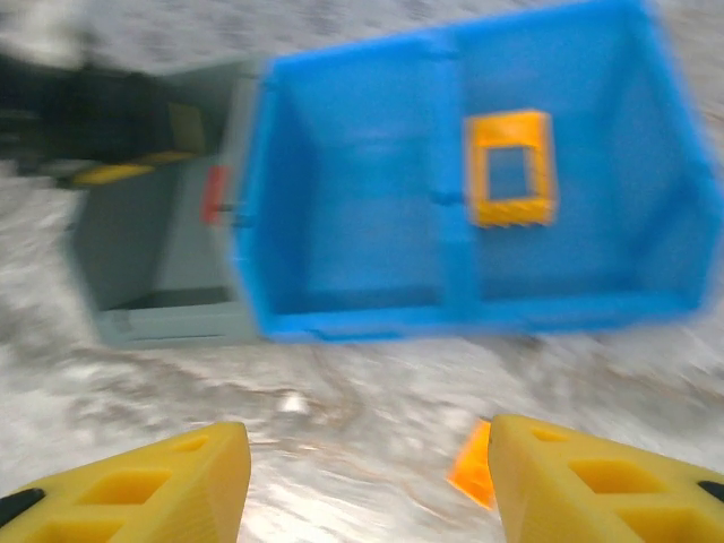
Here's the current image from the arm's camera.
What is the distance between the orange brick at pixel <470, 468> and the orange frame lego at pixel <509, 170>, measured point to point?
26.1 centimeters

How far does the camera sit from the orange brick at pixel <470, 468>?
29.6 centimeters

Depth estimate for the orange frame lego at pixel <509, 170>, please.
40.8 centimeters

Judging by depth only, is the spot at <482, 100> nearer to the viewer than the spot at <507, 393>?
no

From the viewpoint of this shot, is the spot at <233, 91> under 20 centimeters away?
no

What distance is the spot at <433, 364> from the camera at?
35.3 centimeters

